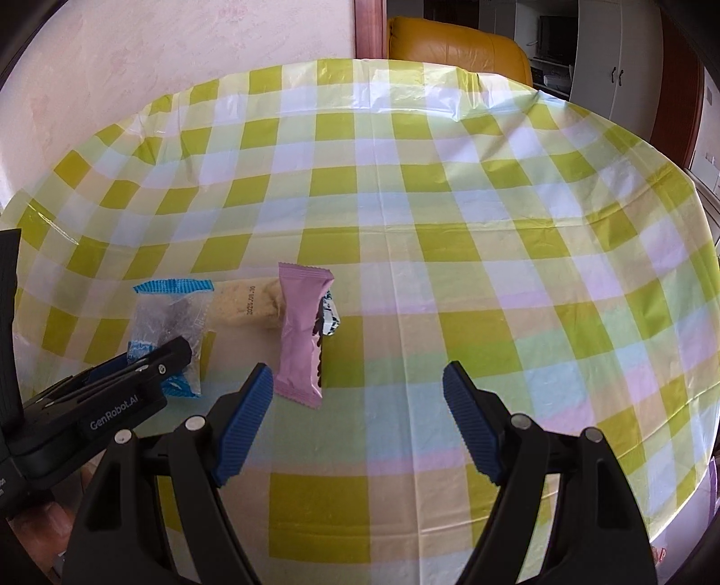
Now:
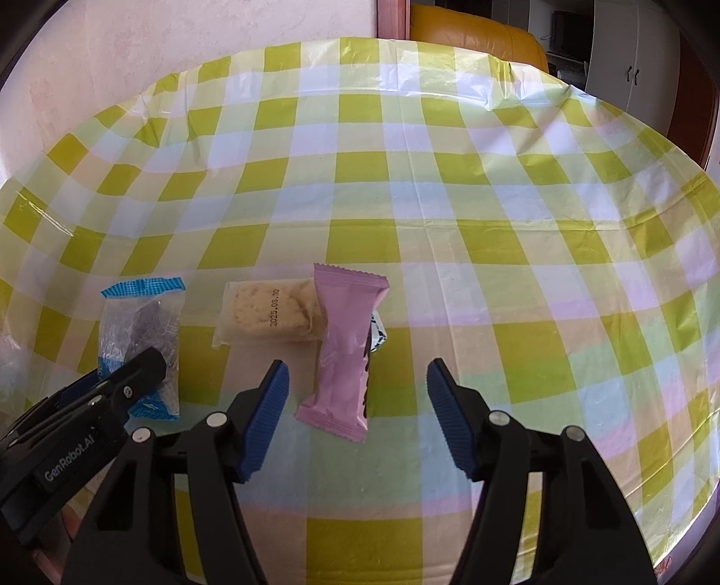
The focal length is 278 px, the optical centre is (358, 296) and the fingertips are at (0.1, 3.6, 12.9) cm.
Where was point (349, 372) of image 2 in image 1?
[302, 345]
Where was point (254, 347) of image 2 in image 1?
[235, 333]
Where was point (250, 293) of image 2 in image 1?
[232, 289]
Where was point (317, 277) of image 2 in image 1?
[281, 273]
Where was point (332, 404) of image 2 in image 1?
[291, 373]
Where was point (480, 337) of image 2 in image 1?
[426, 324]
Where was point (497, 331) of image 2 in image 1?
[442, 319]
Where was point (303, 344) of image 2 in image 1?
[274, 330]
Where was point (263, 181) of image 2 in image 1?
[248, 195]
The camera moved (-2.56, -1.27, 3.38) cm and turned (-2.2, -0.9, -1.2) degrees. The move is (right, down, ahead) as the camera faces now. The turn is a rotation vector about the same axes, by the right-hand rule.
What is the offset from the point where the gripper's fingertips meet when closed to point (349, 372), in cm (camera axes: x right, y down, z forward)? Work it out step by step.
Match in image 1: (302, 345)
Lens distortion: small
Without the rotation = (302, 345) rotated by (2.2, 0.9, 1.2) degrees = (306, 333)
Disparity in x = 306 - 349 = -43 px
Pixels from centre = 306 - 358 = -52 px
Depth = (focal length × move right - pixels from centre × move ahead) / disparity = (278 × (-2.56) - (-52) × 3.38) / (-43) = (-711.68 - (-175.76)) / (-43) = -535.92 / (-43) = 12.5 cm
Right of the camera = (x - centre x) × depth / focal length = (349 - 358) × 12.5 / 278 = -0.4 cm
Down from the camera = (y - centre y) × depth / focal length = (372 - 296) × 12.5 / 278 = 3.4 cm
Offset = (right, down, depth) - fingertips = (-0.4, 3.4, 12.5) - (0.1, 3.6, 12.9) = (-0.5, -0.2, -0.4) cm
Would the fingertips close on that exact spot? yes
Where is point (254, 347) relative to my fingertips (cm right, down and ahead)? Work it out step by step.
Match in image 1: (235, 333)
Lens distortion: small
Without the rotation = (235, 333) rotated by (2.2, 0.9, 1.2) degrees = (240, 319)
Disparity in y = 319 - 347 = -28 px
Pixels from centre = 319 - 296 = 23 px
Depth = (focal length × move down - pixels from centre × move ahead) / disparity = (278 × (-1.27) - 23 × 3.38) / (-28) = (-353.06 - 77.74) / (-28) = -430.8 / (-28) = 15.4 cm
Right of the camera ≈ -6.2 cm
Down from the camera ≈ 3.0 cm
Offset = (right, down, depth) - fingertips = (-6.2, 3.0, 15.4) - (0.1, 3.6, 12.9) = (-6.3, -0.6, 2.5) cm
Would the fingertips close on that exact spot? no
